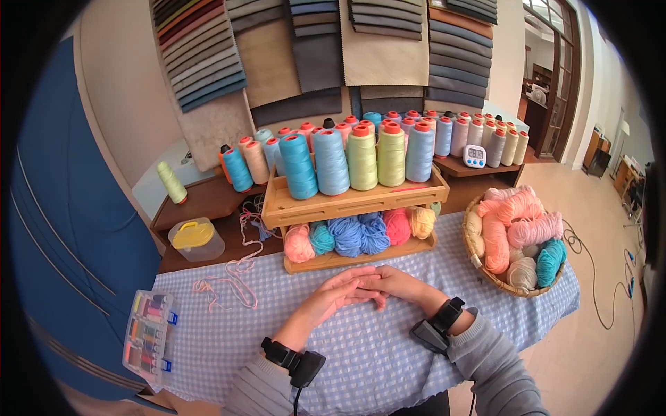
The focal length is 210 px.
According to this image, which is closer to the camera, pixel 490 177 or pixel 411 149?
pixel 411 149

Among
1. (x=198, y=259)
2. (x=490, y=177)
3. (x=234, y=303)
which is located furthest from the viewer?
(x=490, y=177)

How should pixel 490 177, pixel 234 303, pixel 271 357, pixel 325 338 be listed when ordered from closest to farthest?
pixel 271 357, pixel 325 338, pixel 234 303, pixel 490 177

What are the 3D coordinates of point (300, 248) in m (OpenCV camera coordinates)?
(-0.062, 0.077, 0.396)

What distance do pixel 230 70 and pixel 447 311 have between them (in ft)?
2.112

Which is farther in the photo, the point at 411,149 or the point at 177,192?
the point at 177,192

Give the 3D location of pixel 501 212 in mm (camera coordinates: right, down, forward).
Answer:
(344, 5, 337)

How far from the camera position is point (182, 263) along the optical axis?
485mm

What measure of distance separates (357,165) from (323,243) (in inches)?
6.36

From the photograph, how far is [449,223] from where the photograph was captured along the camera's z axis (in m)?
0.470

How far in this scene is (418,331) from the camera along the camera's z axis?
28.0 centimetres

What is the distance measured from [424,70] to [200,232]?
0.686m

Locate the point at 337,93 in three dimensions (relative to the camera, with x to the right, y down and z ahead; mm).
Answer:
(10, -289, 485)

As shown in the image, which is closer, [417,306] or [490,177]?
[417,306]

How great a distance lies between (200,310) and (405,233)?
0.480 metres

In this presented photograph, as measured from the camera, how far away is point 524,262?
273mm

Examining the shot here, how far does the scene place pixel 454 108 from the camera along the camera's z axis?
511 mm

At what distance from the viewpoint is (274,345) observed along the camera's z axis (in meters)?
0.276

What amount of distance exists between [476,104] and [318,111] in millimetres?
487

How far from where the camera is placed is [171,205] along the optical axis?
0.513 metres

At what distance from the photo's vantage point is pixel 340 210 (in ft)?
1.108

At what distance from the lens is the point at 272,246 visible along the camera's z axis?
1.613 ft

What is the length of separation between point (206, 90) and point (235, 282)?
470 millimetres
